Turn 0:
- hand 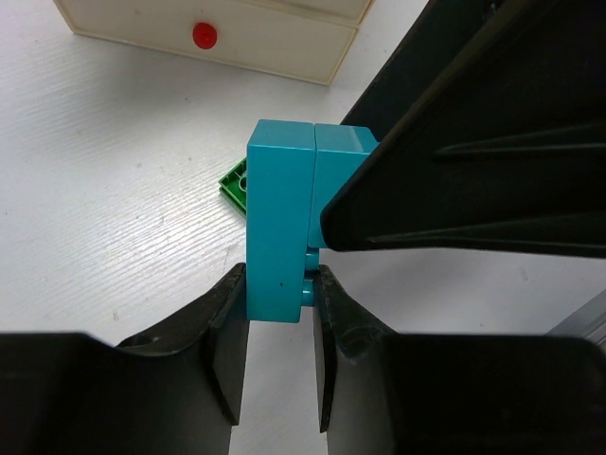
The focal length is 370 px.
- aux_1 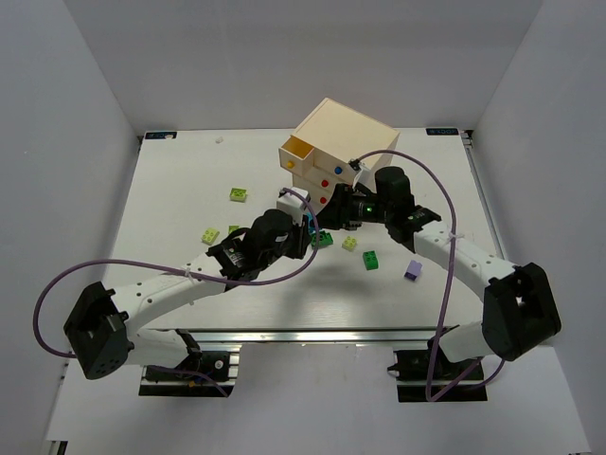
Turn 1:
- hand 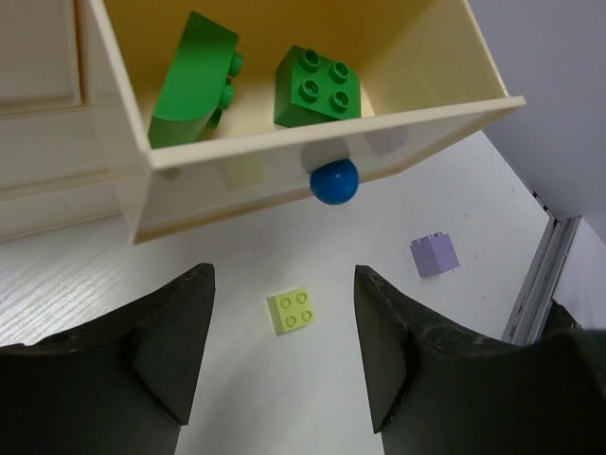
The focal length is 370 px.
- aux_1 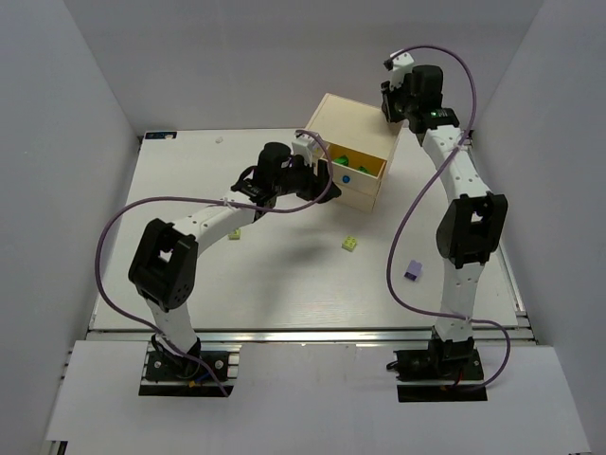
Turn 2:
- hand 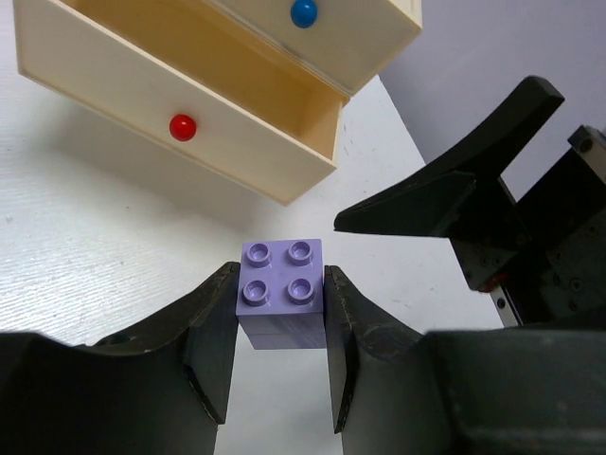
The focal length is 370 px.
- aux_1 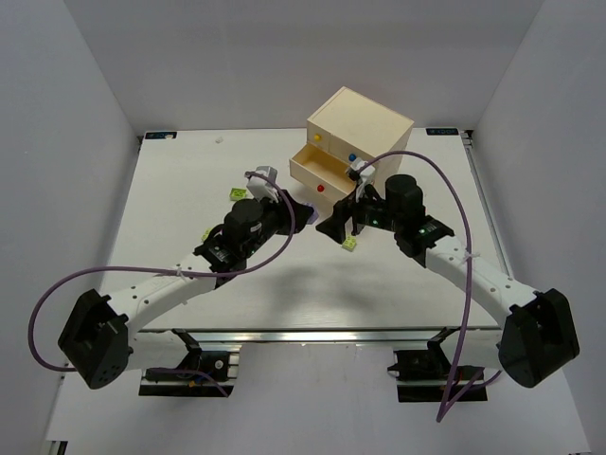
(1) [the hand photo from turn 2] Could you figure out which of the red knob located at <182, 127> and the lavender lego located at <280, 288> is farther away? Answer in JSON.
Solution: {"estimate": "red knob"}
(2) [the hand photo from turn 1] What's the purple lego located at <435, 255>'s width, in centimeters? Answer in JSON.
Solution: {"estimate_cm": 4.2}
